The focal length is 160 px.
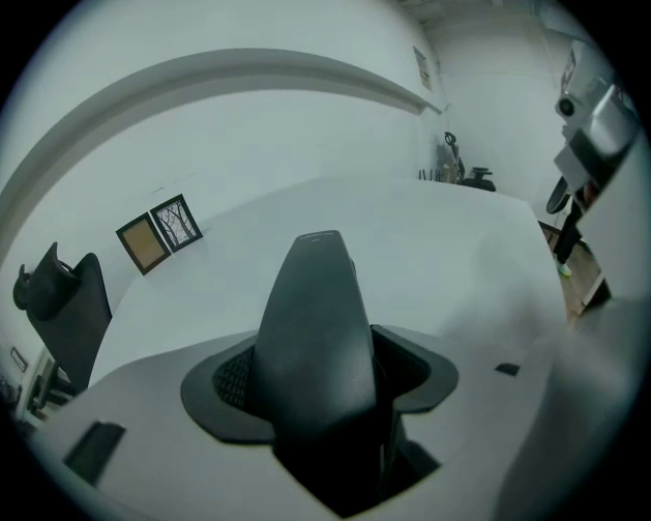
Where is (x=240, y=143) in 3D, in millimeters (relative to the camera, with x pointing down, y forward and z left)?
(-538, 562, 391)

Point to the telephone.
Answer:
(316, 317)

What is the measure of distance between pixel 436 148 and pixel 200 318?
2.859 metres

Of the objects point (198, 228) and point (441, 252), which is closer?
point (441, 252)

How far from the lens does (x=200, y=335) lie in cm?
13.7

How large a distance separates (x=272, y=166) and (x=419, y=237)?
0.783 metres

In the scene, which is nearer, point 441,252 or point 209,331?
point 209,331

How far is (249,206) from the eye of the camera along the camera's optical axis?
1.941 ft

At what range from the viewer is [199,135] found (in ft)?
1.435

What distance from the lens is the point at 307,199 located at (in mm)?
478

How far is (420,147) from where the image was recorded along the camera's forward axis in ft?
4.658

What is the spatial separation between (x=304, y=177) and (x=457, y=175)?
192.4 cm

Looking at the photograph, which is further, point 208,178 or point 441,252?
point 208,178

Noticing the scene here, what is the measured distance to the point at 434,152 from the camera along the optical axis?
1.656 meters

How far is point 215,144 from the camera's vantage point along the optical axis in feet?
1.639

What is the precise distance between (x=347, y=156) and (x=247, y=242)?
96.5 cm

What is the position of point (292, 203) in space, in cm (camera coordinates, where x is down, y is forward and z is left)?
(-18.3, 47.7, 10.6)

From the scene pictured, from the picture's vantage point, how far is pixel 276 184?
29.61 inches
